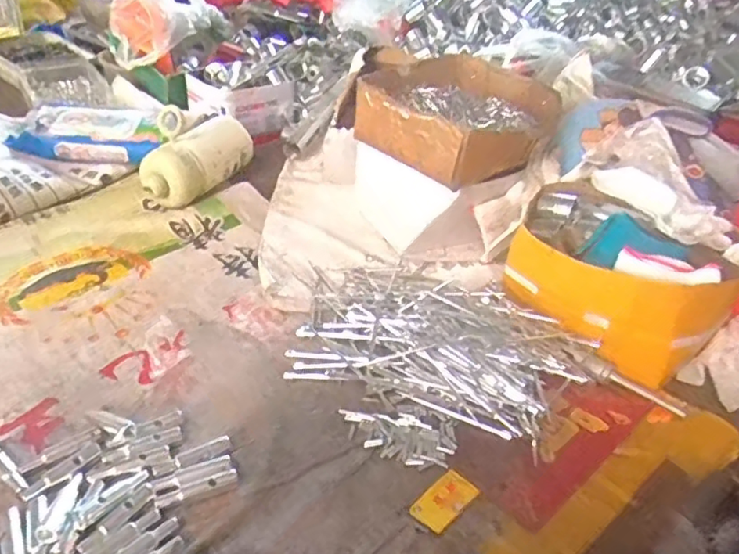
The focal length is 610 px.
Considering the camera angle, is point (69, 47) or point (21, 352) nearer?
point (21, 352)

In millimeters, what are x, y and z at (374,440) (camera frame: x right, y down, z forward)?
(3, 114, 423)

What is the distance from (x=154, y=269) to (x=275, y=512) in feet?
0.96

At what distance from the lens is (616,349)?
48.2 centimetres

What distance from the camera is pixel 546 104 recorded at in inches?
24.84

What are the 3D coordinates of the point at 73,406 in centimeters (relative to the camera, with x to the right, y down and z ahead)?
(-21.5, 9.4, 43.5)

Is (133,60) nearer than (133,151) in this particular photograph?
No

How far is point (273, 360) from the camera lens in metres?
0.49

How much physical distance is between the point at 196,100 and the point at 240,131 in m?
0.15

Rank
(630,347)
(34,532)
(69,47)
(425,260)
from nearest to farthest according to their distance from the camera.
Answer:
1. (34,532)
2. (630,347)
3. (425,260)
4. (69,47)

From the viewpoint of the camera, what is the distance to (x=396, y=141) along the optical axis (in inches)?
23.20

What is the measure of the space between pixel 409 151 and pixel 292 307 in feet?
0.61

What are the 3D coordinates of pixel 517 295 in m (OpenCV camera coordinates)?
(0.129, 0.016, 0.534)

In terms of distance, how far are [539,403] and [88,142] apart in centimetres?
56.9

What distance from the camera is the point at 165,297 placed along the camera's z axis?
0.54 meters

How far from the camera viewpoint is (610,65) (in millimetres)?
775

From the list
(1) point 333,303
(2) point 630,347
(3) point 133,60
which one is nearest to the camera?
(2) point 630,347

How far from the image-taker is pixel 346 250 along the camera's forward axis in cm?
61.9

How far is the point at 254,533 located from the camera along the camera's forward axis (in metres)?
0.36

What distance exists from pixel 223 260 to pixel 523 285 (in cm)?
28.8

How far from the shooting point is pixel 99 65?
0.96m

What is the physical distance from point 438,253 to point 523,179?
11.7cm
